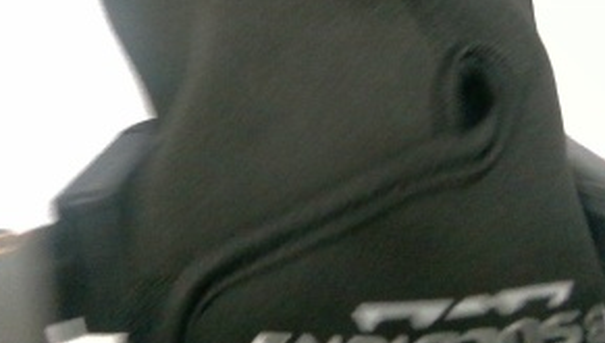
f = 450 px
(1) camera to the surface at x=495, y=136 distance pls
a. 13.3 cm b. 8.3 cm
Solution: b.
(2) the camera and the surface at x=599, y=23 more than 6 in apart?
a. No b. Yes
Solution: a.
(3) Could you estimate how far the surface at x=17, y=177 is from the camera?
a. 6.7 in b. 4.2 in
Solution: b.
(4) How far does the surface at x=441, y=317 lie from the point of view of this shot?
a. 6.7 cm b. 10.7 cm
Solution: a.
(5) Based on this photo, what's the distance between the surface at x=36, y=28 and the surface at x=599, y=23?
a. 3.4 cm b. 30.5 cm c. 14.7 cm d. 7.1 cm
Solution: c.
